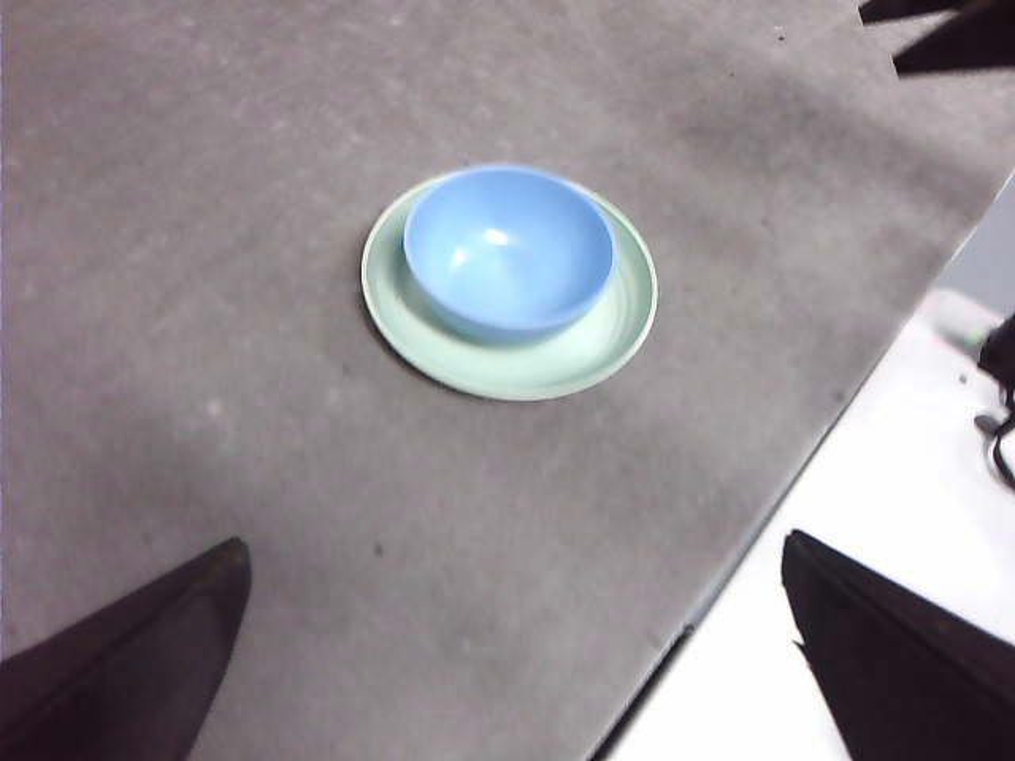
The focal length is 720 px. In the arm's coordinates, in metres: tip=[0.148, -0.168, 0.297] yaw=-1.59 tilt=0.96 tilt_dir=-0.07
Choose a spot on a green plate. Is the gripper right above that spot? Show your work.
Green plate: at (573, 360)
Going straight down, the gripper lands: below the image
Offset right in the image ≈ 0.054 m
Offset up in the image ≈ 0.234 m
Image right, in the arm's axes = (cos(yaw), sin(yaw)) = (cos(-1.59), sin(-1.59)) = (-0.019, -1.000)
Image up, in the arm's axes = (-sin(yaw), cos(yaw)) = (1.000, -0.019)
Move = offset right × image right + offset up × image up = 0.054 × (-0.019, -1.000) + 0.234 × (1.000, -0.019) = (0.233, -0.058) m
New position = tip + move = (0.148, -0.168) + (0.233, -0.058) = (0.381, -0.226) m
Distance to move = √(0.233² + (-0.058)²) = 0.240 m
Lined up (within 0.02 m)? 0.240 ≥ 0.02, so no
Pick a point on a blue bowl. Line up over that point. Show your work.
Blue bowl: at (509, 246)
Going straight down, the gripper lands: below the image
Offset right in the image ≈ 0.011 m
Offset up in the image ≈ 0.327 m
Image right, in the arm's axes = (cos(yaw), sin(yaw)) = (cos(-1.59), sin(-1.59)) = (-0.019, -1.000)
Image up, in the arm's axes = (-sin(yaw), cos(yaw)) = (1.000, -0.019)
Move = offset right × image right + offset up × image up = 0.011 × (-0.019, -1.000) + 0.327 × (1.000, -0.019) = (0.327, -0.017) m
New position = tip + move = (0.148, -0.168) + (0.327, -0.017) = (0.475, -0.185) m
Distance to move = √(0.327² + (-0.017)²) = 0.327 m
Lined up before moving (within 0.02 m)? 0.327 ≥ 0.02, so no
